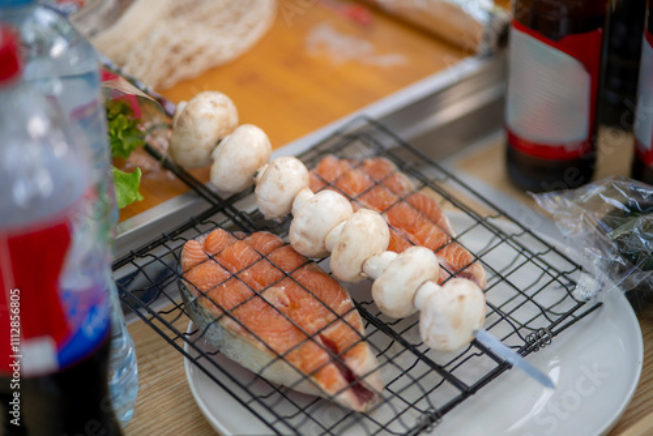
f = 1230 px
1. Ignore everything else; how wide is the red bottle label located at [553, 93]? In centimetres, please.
~6.1 cm
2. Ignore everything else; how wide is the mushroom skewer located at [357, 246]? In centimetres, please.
~4.5 cm
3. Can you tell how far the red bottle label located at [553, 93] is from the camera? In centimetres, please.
~85.3 cm
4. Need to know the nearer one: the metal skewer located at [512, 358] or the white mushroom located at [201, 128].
The metal skewer
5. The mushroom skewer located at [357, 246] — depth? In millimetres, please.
~731 mm
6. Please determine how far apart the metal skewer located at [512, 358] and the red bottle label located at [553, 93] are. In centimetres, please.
~22.7 cm
